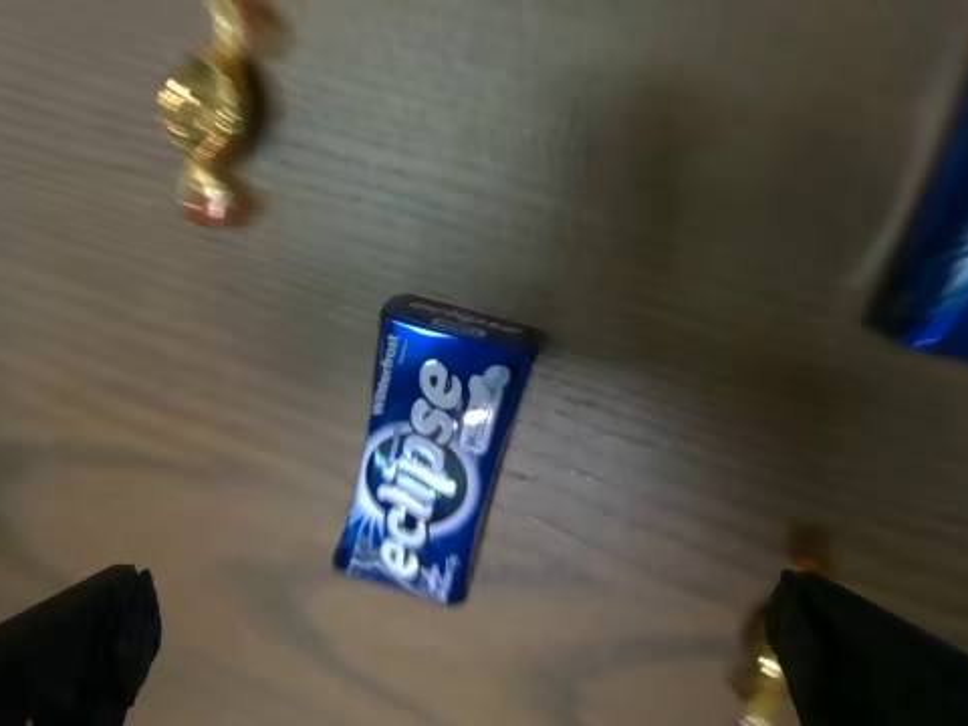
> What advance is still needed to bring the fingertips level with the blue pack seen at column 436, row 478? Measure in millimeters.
about 64 mm
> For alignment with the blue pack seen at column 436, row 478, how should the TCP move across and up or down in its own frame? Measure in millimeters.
10 mm left and 32 mm down
